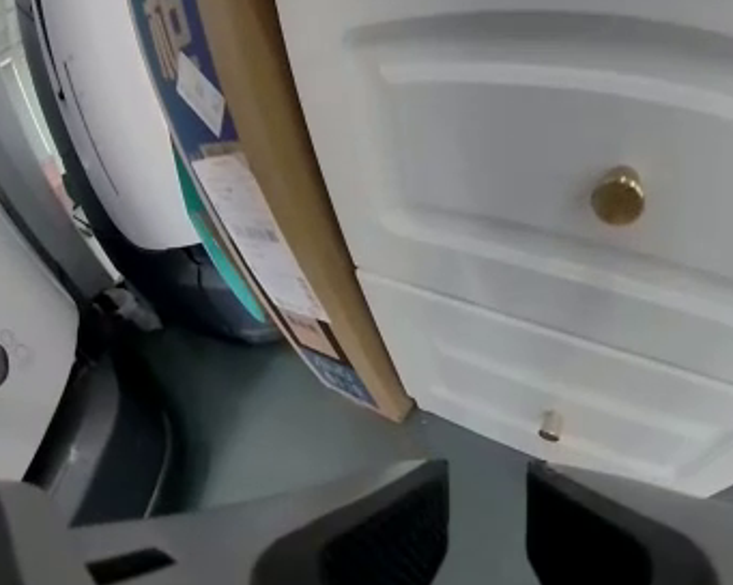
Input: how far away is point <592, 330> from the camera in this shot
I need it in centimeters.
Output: 15.7
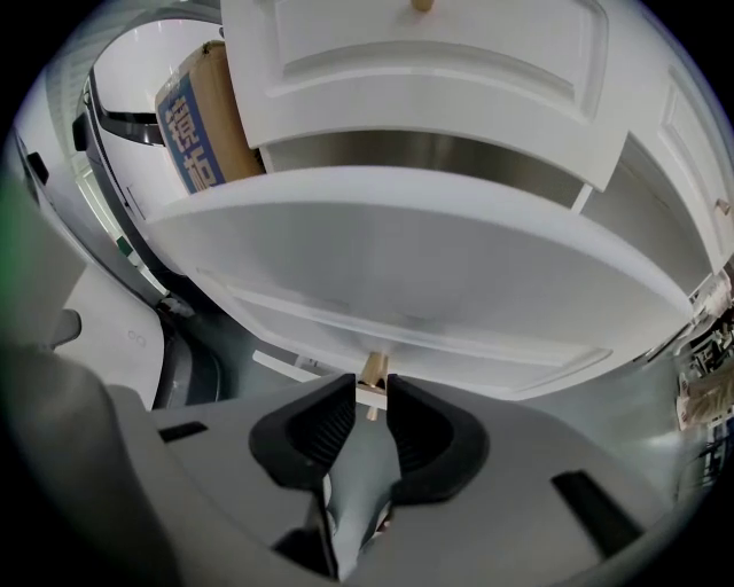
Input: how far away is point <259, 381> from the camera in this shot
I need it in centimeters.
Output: 48.1
